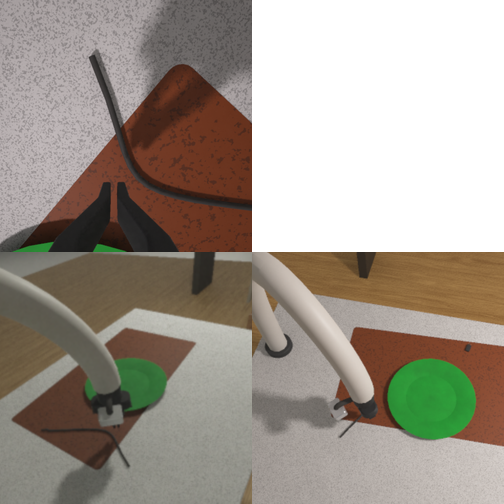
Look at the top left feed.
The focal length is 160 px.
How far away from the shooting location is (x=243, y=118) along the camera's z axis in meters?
0.145

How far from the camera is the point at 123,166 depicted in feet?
0.488

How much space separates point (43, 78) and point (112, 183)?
0.374 feet

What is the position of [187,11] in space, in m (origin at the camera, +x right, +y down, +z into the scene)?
(0.047, -0.089, 0.126)

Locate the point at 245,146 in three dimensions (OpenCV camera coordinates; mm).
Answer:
(109, 19, 151)

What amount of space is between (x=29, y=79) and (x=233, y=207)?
0.220 metres

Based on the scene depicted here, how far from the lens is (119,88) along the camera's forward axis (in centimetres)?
13.4

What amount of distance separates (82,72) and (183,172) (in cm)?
13.0

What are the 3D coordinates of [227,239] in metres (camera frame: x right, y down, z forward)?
(0.106, 0.119, 0.172)

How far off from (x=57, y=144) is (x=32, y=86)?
0.055 m

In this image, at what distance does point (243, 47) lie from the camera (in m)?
0.133

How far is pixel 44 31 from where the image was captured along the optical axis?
122 millimetres

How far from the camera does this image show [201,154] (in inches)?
5.92

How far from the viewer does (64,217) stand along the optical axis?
0.157 m

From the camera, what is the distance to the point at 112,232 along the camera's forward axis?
0.163m

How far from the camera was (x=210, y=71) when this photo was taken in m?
0.136
